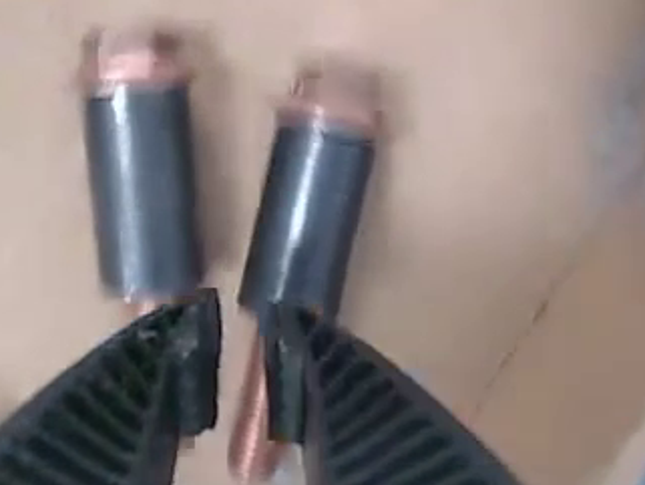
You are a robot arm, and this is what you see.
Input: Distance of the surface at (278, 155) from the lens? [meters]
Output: approx. 0.176 meters
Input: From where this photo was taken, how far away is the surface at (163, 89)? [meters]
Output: approx. 0.165 meters
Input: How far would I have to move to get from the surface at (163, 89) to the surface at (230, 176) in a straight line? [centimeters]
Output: approx. 2.7 centimeters
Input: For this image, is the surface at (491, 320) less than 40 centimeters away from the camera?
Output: yep
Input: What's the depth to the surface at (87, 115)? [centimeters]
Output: approx. 16.7 centimeters
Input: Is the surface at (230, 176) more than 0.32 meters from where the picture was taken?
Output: nope
